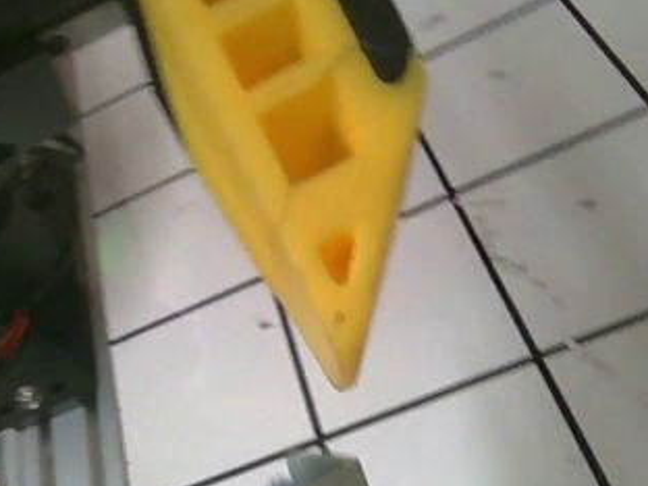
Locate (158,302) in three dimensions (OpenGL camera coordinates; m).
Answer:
(-0.092, -0.033, -0.448)

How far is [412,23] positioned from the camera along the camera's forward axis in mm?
509

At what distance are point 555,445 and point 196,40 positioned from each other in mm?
287

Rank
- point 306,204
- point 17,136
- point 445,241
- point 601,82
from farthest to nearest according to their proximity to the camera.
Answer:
point 601,82 → point 445,241 → point 17,136 → point 306,204

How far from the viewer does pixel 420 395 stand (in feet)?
1.217

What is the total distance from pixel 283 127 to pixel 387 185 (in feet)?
0.047

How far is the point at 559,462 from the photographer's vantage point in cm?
33.7

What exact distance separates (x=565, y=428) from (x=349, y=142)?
10.68 inches

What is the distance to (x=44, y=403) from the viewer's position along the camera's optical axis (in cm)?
42.1

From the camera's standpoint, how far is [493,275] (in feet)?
1.300

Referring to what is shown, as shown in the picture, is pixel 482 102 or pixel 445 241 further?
pixel 482 102

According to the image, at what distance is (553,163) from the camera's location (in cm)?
42.1

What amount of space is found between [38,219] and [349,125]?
393 mm

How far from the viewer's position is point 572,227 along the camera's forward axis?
0.397 metres

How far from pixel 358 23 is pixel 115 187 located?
436mm

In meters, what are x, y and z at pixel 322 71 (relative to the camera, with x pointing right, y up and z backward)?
(0.000, 0.020, -0.099)

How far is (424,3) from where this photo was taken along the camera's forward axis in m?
0.515

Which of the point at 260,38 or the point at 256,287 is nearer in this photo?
the point at 260,38

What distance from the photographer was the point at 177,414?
0.403 m

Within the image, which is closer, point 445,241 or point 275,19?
point 275,19

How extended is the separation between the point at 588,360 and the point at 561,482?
54 millimetres

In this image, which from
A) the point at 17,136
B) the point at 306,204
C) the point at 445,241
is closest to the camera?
the point at 306,204

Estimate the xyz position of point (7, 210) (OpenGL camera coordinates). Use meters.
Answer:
(-0.172, 0.018, -0.427)
